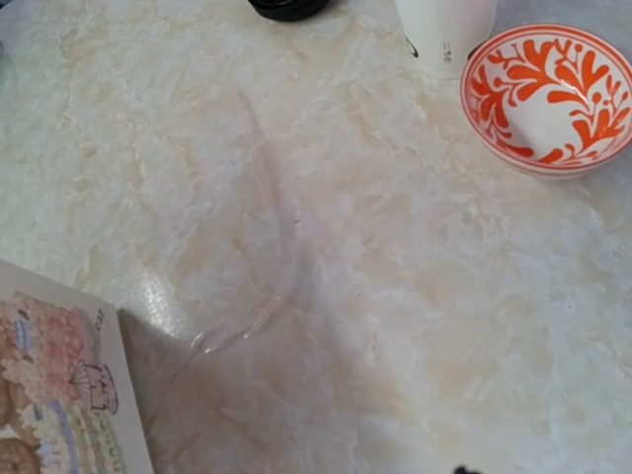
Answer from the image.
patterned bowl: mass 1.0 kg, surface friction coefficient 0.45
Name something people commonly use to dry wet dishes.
A tea towel.

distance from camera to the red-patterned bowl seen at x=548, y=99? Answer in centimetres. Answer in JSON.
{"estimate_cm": 33.0}

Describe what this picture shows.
A marbled, cream-coloured surface holds an orange-and-white patterned bowl, part of a white cup-like object, a dark object at the top edge, a thin clear strip and an illustrated item at the left.

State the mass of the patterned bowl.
The patterned bowl has a mass of 1.0 kg.

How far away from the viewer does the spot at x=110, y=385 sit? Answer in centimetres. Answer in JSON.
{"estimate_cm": 32.3}

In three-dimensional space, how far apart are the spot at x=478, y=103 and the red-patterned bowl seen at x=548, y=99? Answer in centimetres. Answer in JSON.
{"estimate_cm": 5.9}

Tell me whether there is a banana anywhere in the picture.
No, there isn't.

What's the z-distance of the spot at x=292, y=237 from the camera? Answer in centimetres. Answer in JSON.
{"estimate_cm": 36.2}

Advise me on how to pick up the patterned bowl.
Grip its rim gently and keep it level.

